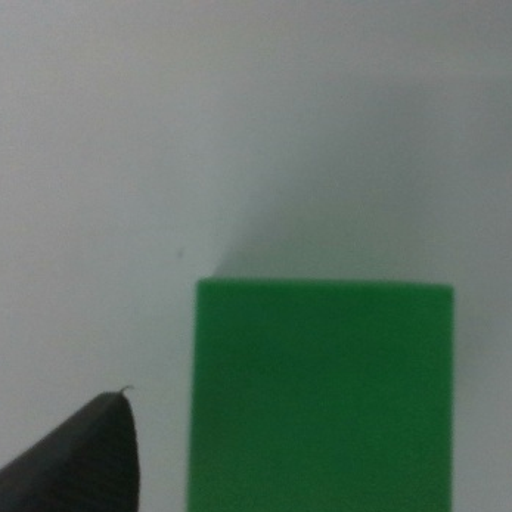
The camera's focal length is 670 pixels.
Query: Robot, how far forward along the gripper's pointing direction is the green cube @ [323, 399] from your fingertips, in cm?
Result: 1.2 centimetres
